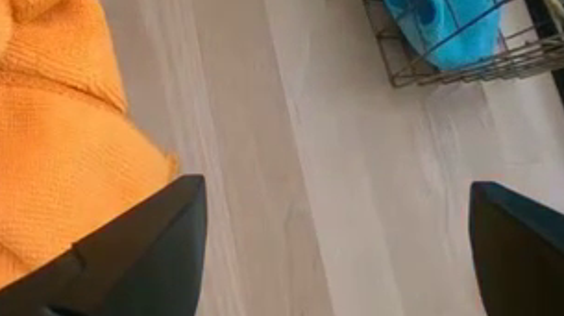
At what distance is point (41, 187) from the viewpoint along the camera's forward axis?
0.19m

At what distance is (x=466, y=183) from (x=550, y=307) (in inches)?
12.37

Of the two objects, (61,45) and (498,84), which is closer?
(61,45)

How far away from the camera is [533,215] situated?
0.09 m

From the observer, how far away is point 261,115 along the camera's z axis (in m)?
0.30

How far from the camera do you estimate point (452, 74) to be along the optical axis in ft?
1.27

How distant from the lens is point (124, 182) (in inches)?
8.63

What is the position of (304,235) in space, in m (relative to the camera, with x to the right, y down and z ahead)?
(0.011, 0.036, 0.294)

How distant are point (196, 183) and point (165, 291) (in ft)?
0.08

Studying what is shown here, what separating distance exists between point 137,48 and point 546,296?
22.3cm

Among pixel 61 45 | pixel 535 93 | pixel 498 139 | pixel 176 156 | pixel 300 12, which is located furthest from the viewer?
pixel 535 93

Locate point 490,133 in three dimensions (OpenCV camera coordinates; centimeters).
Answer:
(14.6, -1.7, 42.0)

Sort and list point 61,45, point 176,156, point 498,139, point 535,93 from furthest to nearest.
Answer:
1. point 535,93
2. point 498,139
3. point 176,156
4. point 61,45

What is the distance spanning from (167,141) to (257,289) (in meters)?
0.08

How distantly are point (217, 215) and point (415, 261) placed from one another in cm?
12.4

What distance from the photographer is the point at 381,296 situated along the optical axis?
1.023ft

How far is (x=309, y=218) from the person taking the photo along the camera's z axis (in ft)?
0.98

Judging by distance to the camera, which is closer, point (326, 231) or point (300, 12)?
point (326, 231)

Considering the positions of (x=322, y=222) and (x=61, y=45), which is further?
(x=322, y=222)

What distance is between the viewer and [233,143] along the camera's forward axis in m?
0.29

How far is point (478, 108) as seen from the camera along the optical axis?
419 mm

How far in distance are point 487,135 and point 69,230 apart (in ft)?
1.01

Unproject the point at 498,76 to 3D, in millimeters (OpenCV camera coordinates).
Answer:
(156, -59, 429)
